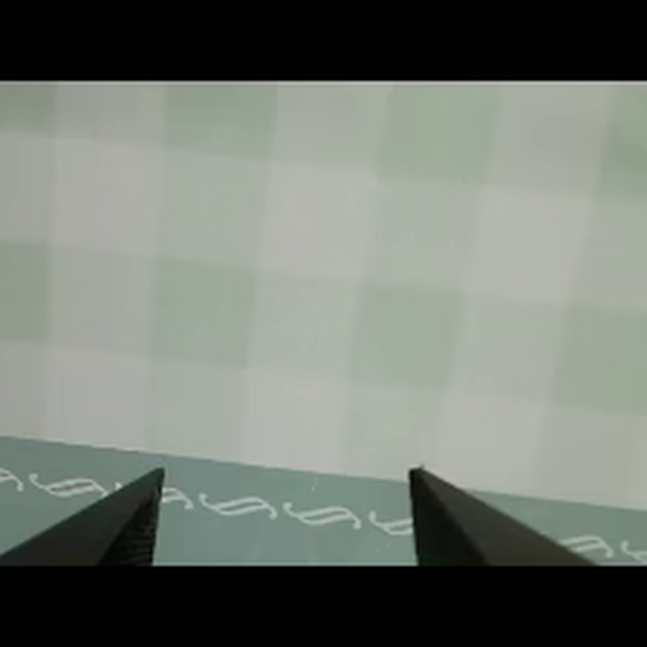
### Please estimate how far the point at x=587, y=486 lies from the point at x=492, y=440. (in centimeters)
Best guess: 4.4 cm.

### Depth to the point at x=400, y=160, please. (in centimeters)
24.5 cm from the camera.

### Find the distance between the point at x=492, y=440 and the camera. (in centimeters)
26.8 cm from the camera.

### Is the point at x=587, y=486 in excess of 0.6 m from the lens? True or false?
False.

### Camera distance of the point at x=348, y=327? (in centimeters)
It's roughly 25.9 cm from the lens.

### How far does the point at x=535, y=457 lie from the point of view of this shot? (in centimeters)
The camera is 26.9 cm from the point at x=535, y=457.

